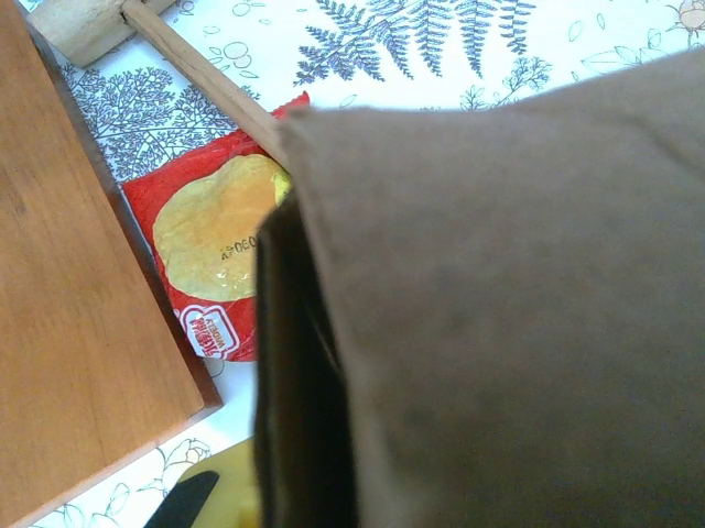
1. Which edge of the image, left or right, is the gripper closer to than the red snack packet located at column 218, row 327 is?
Right
2. In a y-up frame laid over the photo, is the y component of the offset vector from the red snack packet located at column 218, row 327 toward the wooden mallet located at column 84, row 28 positive or negative?
Positive
3. From the camera's viewpoint, would 'go right of the wooden mallet located at column 84, row 28' be a good hint for finding the red snack packet located at column 218, row 327?
Yes
4. If this image were split down the middle into two tiles, which tile would hold the wooden block located at column 104, row 378, left or right?
Left
5. For someone standing in front of the camera and facing it, is the wooden mallet located at column 84, row 28 to their left or right?
Right
